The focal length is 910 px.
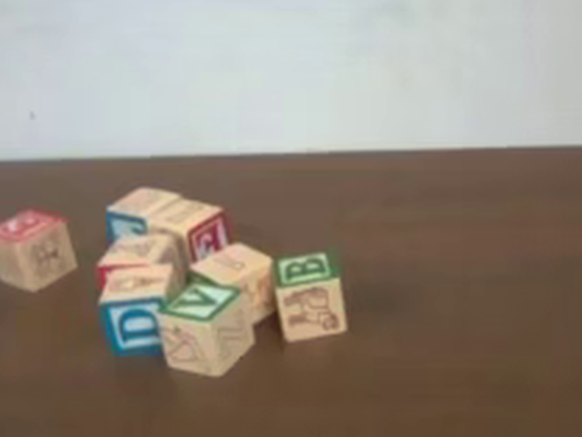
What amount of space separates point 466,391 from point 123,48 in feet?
1.223

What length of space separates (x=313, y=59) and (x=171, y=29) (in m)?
0.096

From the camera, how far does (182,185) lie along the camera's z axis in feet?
2.094

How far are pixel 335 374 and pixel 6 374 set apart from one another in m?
0.157

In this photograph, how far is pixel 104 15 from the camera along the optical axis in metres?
0.646

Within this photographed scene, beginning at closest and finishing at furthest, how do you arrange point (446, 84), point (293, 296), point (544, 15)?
point (293, 296) < point (544, 15) < point (446, 84)

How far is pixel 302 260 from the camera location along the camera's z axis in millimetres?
457

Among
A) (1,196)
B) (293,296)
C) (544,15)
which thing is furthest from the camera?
(1,196)

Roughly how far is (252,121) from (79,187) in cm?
12.3

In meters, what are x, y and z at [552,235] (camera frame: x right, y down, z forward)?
(0.151, 0.010, 0.505)

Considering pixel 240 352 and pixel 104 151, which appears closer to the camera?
pixel 240 352

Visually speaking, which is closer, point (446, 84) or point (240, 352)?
point (240, 352)

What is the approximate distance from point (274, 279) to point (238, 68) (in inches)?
9.37

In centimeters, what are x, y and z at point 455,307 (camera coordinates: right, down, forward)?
(8.4, 4.5, 45.5)

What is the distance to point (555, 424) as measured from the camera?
0.365 metres

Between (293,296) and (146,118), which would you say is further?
(146,118)

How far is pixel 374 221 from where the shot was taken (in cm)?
55.0

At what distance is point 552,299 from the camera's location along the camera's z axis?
446 mm

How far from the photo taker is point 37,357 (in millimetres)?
473

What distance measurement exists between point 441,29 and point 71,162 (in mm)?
285

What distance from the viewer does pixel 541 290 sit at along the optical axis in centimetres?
45.5

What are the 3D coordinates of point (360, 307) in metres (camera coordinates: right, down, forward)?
(0.037, 0.046, 0.469)

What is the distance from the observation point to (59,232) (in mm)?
538
